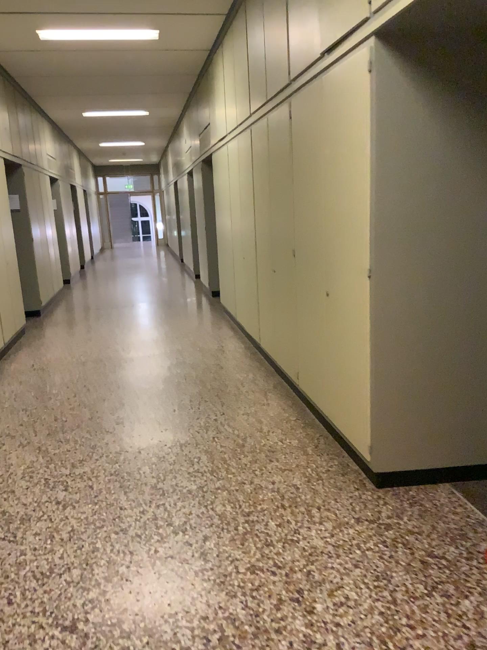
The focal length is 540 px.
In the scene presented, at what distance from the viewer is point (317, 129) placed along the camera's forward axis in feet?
10.3

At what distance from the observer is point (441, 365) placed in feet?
8.93

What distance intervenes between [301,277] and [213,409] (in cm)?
121

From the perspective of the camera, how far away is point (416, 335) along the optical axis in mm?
2666

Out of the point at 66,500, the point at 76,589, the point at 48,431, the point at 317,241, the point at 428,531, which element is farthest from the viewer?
the point at 48,431

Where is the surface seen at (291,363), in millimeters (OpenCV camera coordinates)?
(381, 350, 4195)

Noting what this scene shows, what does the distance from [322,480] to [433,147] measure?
1.81 meters

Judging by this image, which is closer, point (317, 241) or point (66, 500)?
point (66, 500)

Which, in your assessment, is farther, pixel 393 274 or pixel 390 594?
pixel 393 274

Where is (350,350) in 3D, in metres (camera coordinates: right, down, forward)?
(0.58, 0.18, 2.92)

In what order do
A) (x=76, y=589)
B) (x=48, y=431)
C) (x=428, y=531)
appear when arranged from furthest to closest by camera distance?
(x=48, y=431) > (x=428, y=531) > (x=76, y=589)

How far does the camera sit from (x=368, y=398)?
273 cm

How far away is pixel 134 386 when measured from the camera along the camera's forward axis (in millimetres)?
4672

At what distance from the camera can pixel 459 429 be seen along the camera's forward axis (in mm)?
2787

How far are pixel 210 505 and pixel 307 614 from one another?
89 centimetres

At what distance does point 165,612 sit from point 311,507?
93cm

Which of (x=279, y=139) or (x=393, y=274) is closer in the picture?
(x=393, y=274)

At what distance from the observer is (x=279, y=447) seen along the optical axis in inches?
135

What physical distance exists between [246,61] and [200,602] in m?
4.20

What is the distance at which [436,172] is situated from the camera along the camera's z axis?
253 cm

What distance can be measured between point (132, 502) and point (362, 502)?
1201mm

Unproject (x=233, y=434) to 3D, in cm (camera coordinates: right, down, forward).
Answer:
(-6, 78, 364)

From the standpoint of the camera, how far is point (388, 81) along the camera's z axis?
2412 millimetres
